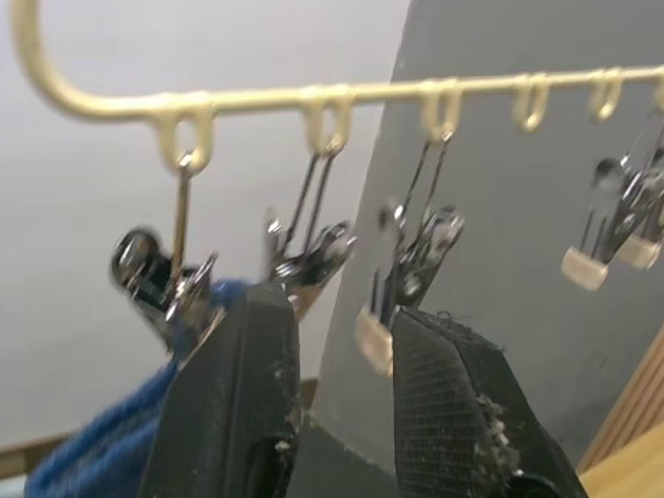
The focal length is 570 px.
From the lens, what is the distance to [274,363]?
0.244 ft

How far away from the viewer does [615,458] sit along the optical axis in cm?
41.2

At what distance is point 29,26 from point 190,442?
0.419 ft

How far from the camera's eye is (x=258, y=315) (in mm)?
83

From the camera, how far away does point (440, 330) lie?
8.9cm

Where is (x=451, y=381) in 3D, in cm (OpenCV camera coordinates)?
(1.6, 1.8, 7.8)

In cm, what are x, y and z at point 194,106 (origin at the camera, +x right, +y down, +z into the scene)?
(-3.4, -3.5, 13.9)

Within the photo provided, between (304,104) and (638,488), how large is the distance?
370mm

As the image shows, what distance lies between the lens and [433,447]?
7.7 cm

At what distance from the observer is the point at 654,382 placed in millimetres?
534

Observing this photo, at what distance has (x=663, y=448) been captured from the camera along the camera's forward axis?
0.422m

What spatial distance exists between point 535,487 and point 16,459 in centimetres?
103.8

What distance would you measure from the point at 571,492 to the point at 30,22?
6.15 inches

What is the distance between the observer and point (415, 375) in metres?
0.090

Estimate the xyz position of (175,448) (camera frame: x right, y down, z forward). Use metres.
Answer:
(-0.018, 0.023, 0.062)

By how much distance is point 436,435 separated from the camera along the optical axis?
77 millimetres

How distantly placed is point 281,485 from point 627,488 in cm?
40.4
